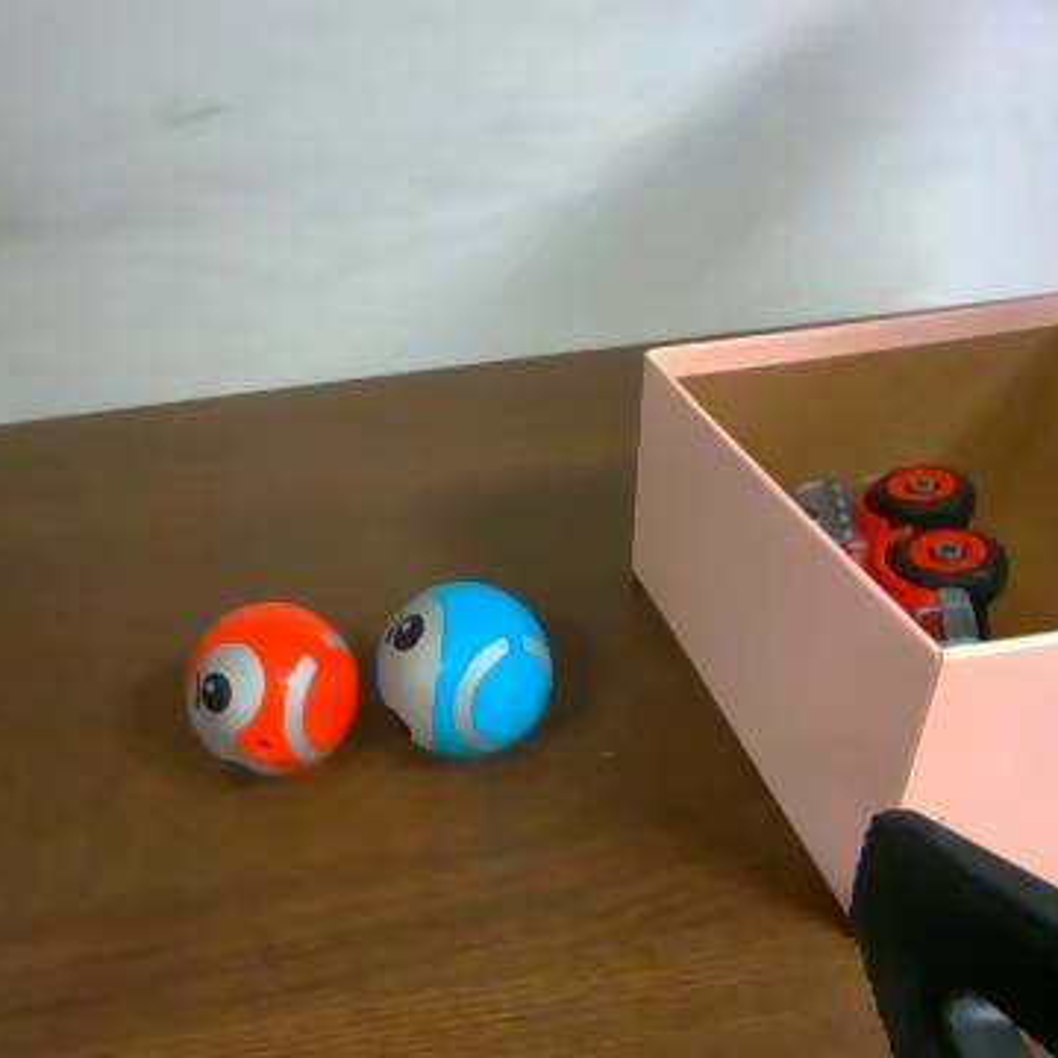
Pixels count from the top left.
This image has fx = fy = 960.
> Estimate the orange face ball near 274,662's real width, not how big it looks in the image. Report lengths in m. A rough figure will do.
0.05 m
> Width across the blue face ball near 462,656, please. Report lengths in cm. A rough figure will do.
6 cm
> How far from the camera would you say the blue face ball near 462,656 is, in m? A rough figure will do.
0.30 m
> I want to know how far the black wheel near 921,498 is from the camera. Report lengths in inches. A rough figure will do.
13 in
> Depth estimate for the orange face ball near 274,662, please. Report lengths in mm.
304 mm
